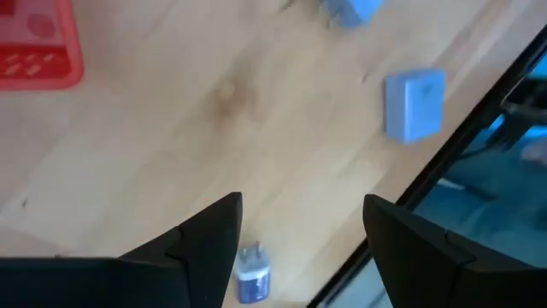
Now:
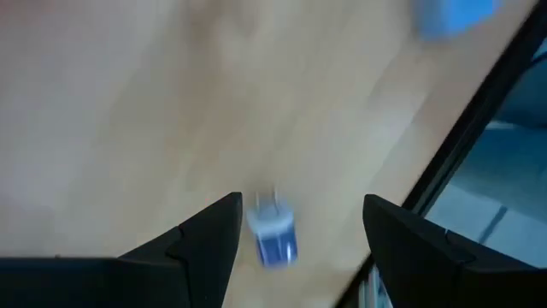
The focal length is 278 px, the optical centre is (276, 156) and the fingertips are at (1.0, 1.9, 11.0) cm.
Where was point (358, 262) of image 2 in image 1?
[311, 296]
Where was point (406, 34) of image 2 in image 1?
[377, 130]
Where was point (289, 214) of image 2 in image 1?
[267, 262]
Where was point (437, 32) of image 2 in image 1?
[398, 133]
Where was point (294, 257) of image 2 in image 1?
[266, 297]
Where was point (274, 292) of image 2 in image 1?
out of view
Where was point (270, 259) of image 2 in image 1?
[247, 298]
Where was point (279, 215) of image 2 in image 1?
[260, 261]
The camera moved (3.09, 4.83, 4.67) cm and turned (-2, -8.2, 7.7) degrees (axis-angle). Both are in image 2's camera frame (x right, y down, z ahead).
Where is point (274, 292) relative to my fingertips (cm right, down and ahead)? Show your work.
Match in image 1: out of view, so can't triangulate
Estimated depth ≈ 23.3 cm
Right of the camera = (x - centre x) × depth / focal length = (274 - 276) × 23.3 / 278 = -0.2 cm
Down from the camera = (y - centre y) × depth / focal length = (292 - 156) × 23.3 / 278 = 11.4 cm
Offset = (right, down, depth) - fingertips = (-0.2, 11.4, 23.3) - (1.0, 1.9, 11.0) = (-1.2, 9.5, 12.3) cm
If I closed now, would that point be between the fingertips? no
